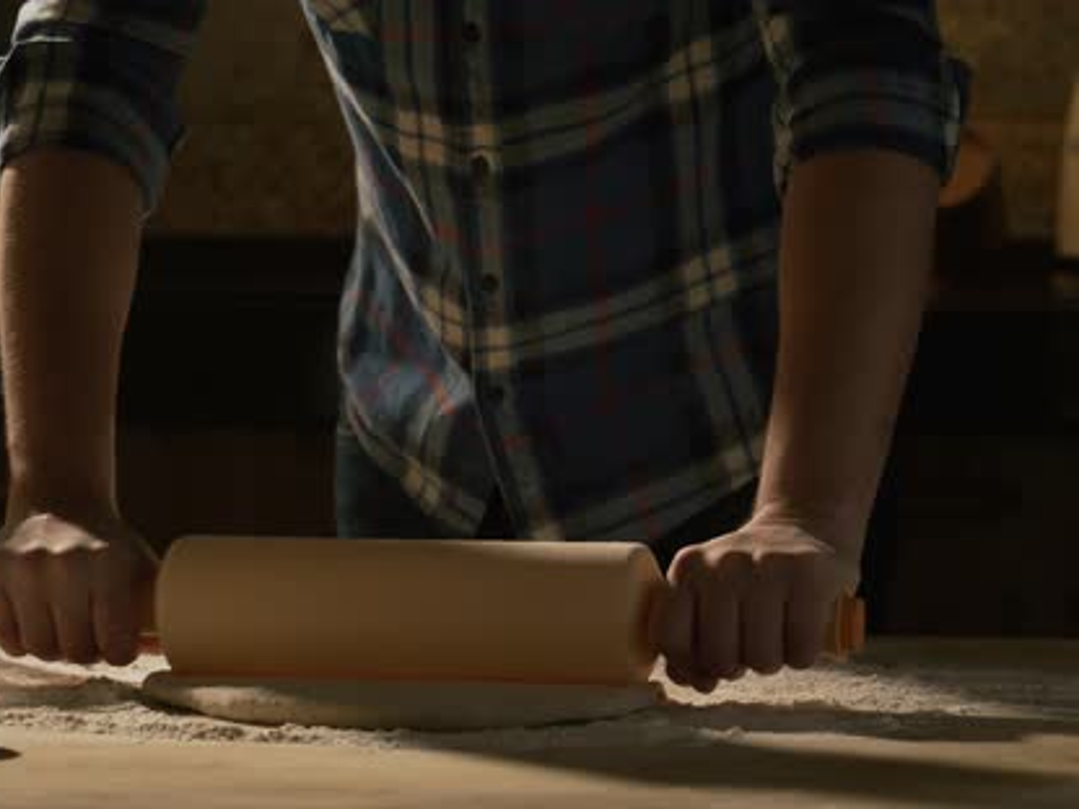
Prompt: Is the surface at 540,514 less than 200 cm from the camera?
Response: no

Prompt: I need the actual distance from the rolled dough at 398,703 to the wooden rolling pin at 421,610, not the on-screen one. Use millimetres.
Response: 70 mm

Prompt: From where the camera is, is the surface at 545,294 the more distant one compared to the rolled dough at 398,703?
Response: yes

